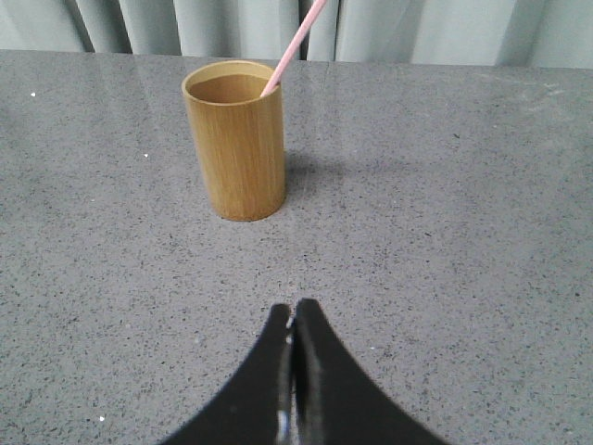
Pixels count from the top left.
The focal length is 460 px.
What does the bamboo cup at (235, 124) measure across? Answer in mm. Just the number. 75
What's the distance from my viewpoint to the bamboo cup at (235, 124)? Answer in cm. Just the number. 36.3
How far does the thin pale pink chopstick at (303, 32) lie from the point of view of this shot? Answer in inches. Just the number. 13.6
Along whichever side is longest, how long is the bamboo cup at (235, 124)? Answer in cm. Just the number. 14.6
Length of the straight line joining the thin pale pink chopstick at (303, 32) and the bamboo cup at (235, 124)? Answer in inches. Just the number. 3.4
